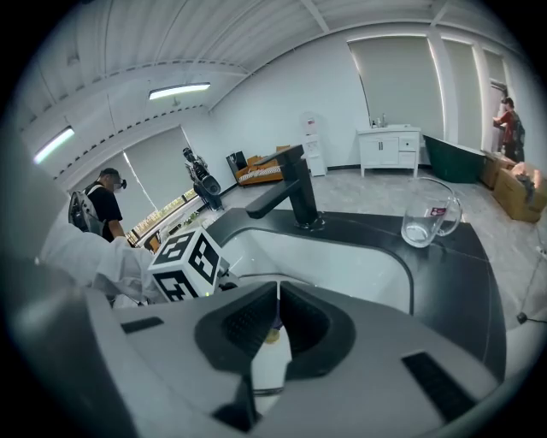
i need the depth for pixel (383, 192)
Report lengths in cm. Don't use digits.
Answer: one hundred forty-nine centimetres
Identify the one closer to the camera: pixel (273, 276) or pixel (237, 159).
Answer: pixel (273, 276)
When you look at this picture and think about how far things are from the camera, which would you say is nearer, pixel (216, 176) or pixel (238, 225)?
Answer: pixel (238, 225)
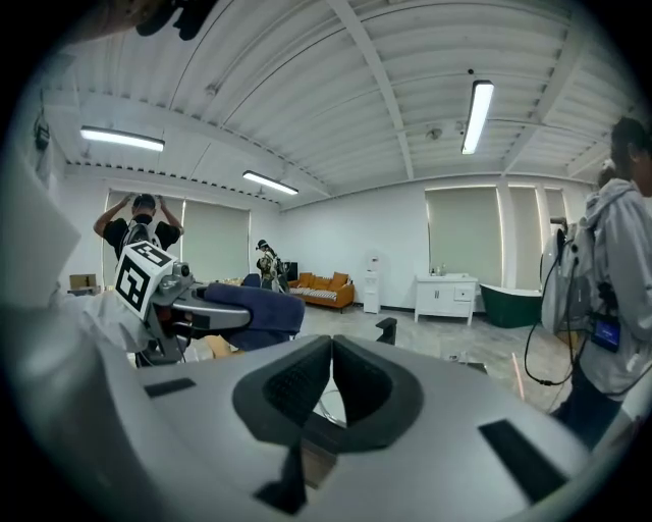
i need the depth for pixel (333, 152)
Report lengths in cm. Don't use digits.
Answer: two hundred nineteen centimetres
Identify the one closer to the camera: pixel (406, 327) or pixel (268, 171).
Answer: pixel (406, 327)
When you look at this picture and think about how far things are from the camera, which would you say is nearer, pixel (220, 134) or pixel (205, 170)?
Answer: pixel (220, 134)
